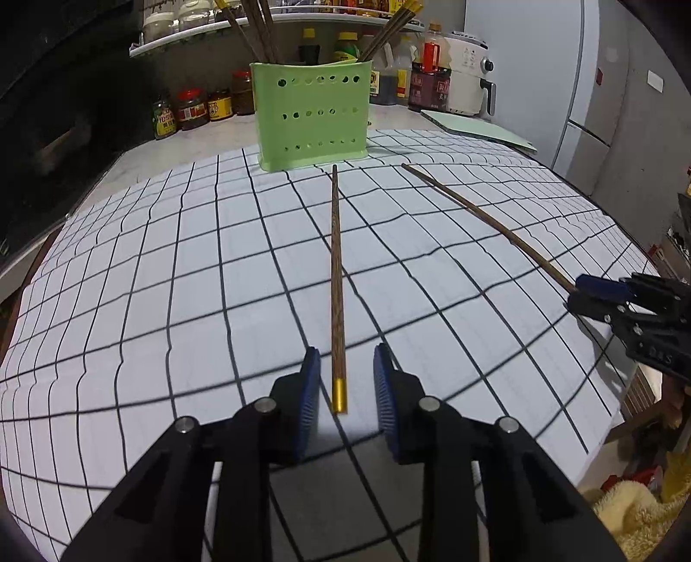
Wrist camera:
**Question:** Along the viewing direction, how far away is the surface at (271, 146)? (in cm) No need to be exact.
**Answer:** 26

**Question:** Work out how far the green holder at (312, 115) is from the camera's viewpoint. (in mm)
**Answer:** 249

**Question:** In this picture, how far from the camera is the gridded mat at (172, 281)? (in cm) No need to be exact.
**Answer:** 16

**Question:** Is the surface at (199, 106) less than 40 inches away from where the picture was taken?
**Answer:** Yes

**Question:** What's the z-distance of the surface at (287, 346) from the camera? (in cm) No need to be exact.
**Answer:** 13

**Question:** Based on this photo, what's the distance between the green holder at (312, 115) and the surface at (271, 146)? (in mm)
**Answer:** 59

